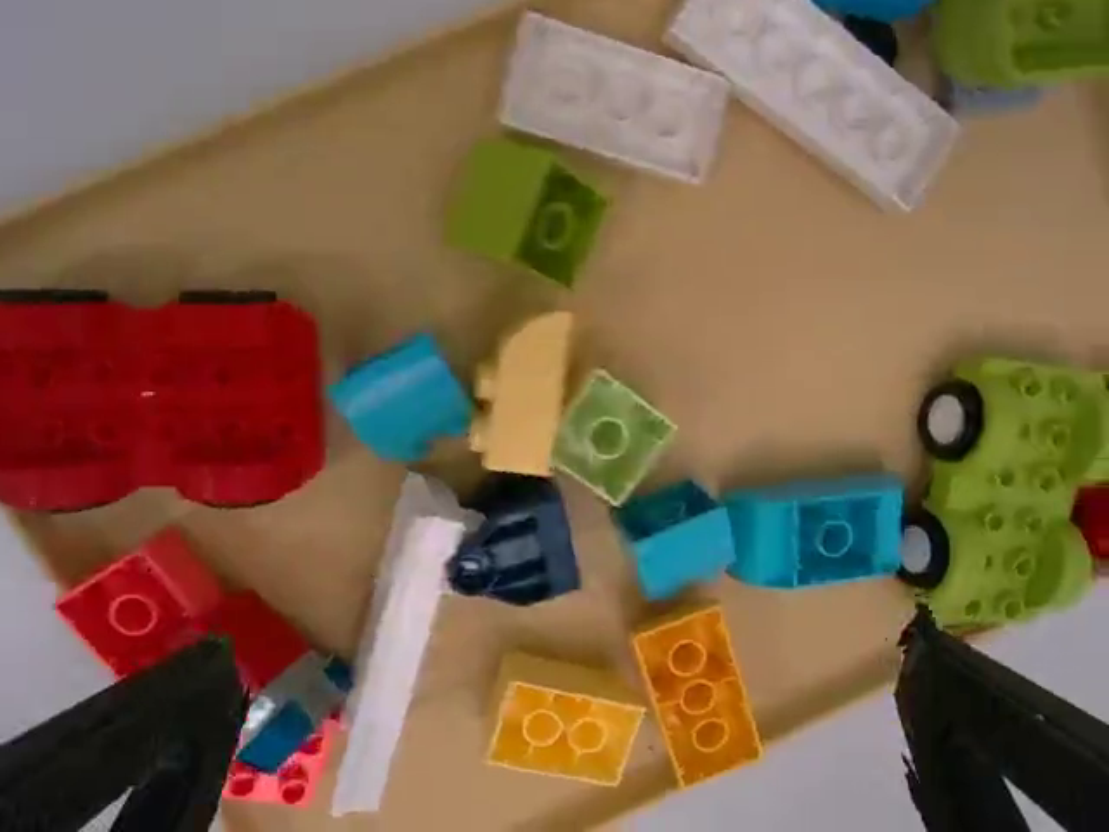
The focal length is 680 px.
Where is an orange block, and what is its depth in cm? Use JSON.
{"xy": [697, 692], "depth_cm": 23.6}
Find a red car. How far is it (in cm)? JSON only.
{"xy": [156, 403], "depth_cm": 18.4}
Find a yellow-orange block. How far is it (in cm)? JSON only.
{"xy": [567, 720], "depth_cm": 22.8}
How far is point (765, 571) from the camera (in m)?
0.230
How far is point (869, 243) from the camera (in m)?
0.233
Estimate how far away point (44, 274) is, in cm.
20.0
